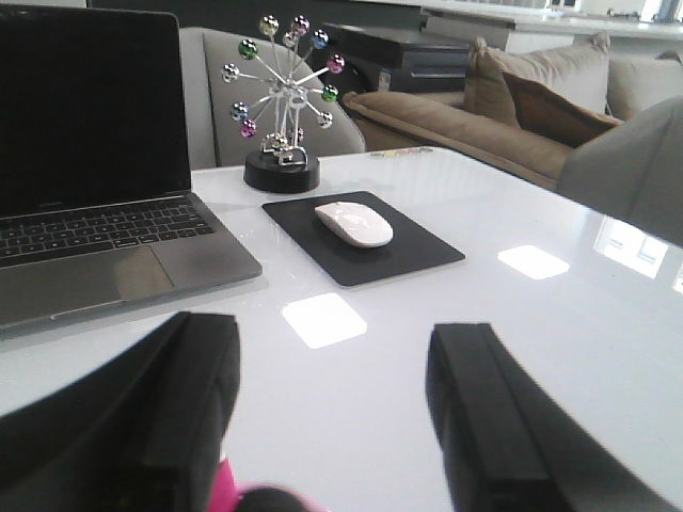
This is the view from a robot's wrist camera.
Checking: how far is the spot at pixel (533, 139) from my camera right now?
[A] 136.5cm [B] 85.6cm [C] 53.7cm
A
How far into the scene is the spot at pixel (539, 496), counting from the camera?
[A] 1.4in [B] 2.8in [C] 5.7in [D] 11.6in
B
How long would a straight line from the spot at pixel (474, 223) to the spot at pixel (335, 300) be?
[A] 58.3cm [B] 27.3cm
B
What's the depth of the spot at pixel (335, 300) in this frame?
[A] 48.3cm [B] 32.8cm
A
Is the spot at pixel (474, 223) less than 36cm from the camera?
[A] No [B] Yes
A
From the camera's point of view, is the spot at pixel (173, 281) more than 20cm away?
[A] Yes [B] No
A
